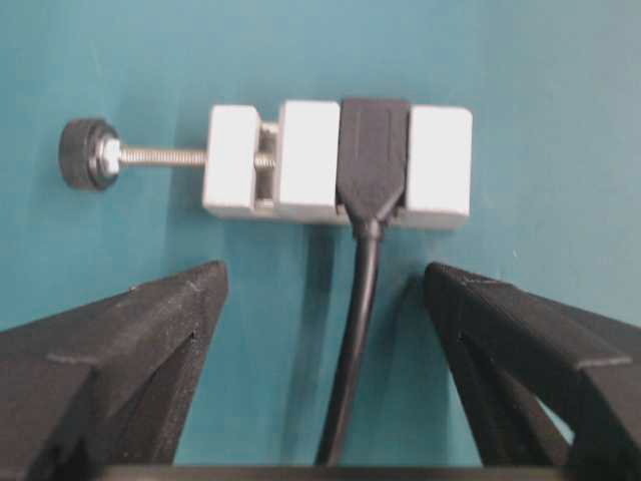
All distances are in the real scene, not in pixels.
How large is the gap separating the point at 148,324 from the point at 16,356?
0.02m

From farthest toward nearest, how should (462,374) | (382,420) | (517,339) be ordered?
1. (382,420)
2. (462,374)
3. (517,339)

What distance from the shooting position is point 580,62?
0.565 ft

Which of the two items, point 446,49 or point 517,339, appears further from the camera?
point 446,49

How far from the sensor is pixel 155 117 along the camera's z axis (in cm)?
18.1

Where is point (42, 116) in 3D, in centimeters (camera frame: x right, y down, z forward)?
(-7.8, -3.5, 18.4)

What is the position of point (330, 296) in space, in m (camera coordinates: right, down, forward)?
(0.005, 0.016, 0.169)

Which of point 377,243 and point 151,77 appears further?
point 151,77

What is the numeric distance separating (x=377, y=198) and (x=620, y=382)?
6.9 centimetres

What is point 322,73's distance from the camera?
17.8cm

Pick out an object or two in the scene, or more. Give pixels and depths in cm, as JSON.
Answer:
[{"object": "connector", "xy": [340, 163], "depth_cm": 14.7}]

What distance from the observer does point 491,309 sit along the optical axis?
120mm

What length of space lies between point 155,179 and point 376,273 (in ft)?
0.23

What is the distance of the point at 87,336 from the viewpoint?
101mm

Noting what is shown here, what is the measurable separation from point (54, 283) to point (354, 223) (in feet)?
0.29

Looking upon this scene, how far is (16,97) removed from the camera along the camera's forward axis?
18.6 centimetres

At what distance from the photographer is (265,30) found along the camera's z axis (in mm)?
182

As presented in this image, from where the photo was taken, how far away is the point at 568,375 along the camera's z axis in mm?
90
